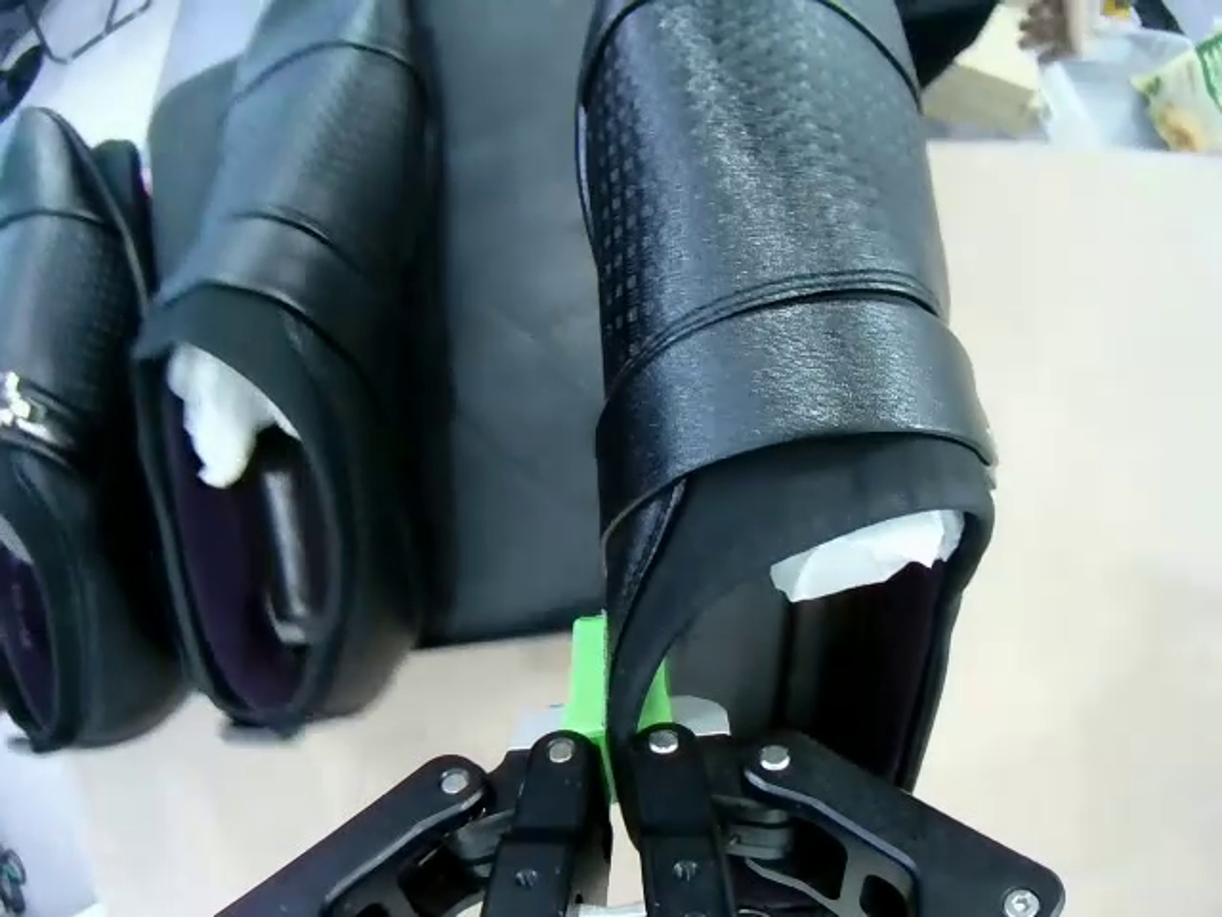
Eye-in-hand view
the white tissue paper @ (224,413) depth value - 18.0 cm
